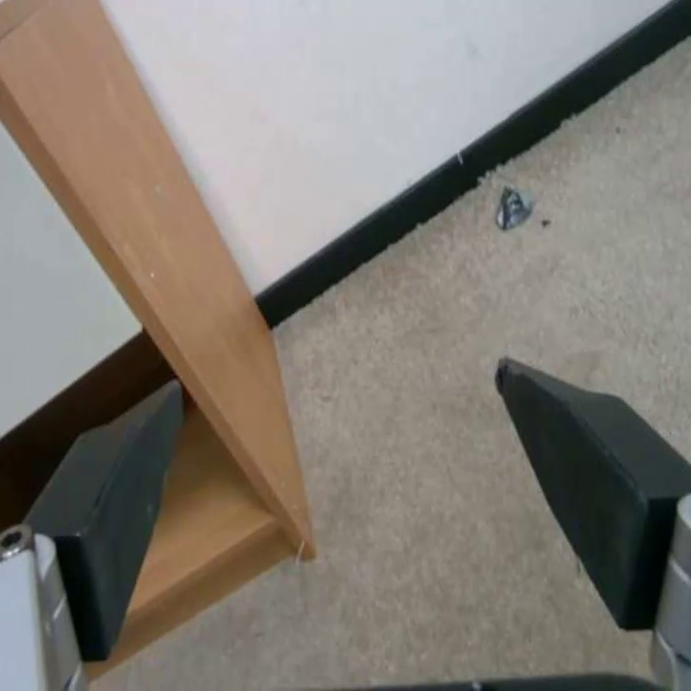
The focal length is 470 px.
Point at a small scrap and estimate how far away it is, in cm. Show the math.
Position in the image: (514, 209)
Opposite edges: (507, 229), (520, 191)
Size in the image = sqrt((520 - 507)**2 + (229 - 191)**2) = 40 px
True size ~ 6.0 cm
Distance from the camera = focal length * true size / size in the image = 470 * 6.0 / 40 = 70.5 cm
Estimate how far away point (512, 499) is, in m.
0.46
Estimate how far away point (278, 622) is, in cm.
49.3
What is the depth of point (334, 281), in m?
0.76
